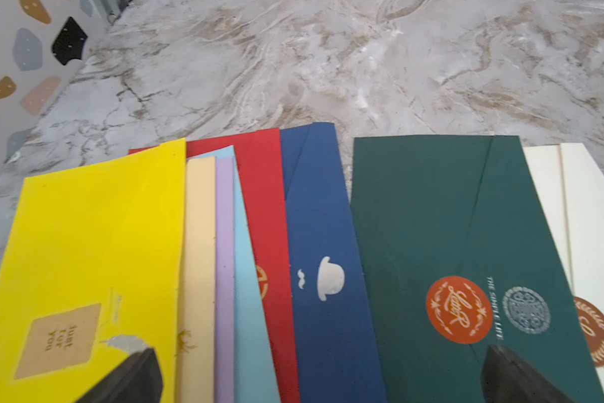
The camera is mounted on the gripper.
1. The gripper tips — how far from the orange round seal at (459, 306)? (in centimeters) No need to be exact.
10 centimeters.
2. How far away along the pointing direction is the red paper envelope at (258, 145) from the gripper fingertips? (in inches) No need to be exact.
6 inches.
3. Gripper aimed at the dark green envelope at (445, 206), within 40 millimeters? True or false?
False.
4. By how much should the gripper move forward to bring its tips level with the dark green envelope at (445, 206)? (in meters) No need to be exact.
0.11 meters.
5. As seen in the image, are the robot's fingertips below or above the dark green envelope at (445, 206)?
Below.
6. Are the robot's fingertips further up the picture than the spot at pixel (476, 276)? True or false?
False.
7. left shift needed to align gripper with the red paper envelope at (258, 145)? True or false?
True.
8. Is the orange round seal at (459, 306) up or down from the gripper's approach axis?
Down.
